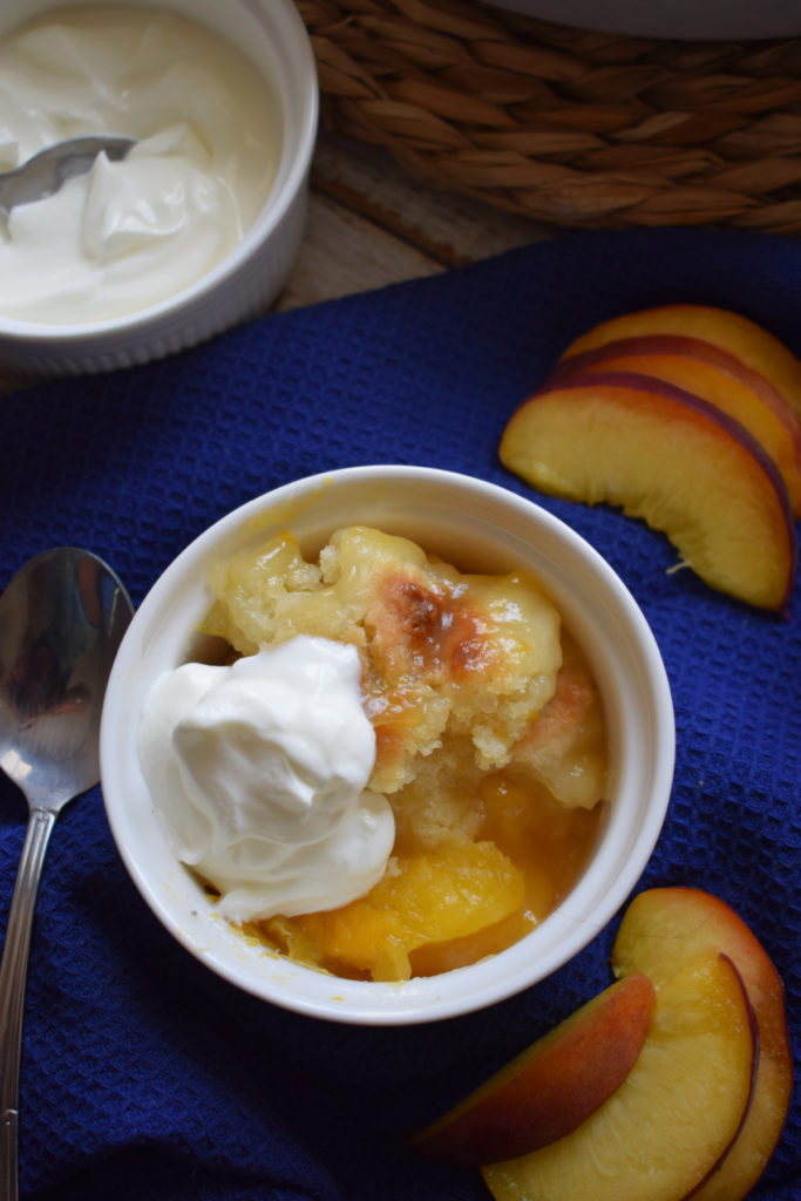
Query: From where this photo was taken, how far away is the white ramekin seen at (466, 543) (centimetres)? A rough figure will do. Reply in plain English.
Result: Approximately 30 centimeters.
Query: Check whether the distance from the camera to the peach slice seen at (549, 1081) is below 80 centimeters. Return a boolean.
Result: true
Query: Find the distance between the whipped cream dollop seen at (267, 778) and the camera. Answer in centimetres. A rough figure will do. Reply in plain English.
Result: 27 centimeters.
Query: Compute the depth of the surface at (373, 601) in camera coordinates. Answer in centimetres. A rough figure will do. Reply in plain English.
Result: Maybe 28 centimeters.
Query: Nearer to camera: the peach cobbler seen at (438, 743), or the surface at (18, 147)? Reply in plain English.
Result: The peach cobbler seen at (438, 743) is the nearer one.
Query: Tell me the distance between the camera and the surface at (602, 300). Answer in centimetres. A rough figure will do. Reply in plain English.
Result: That's 35 centimeters.
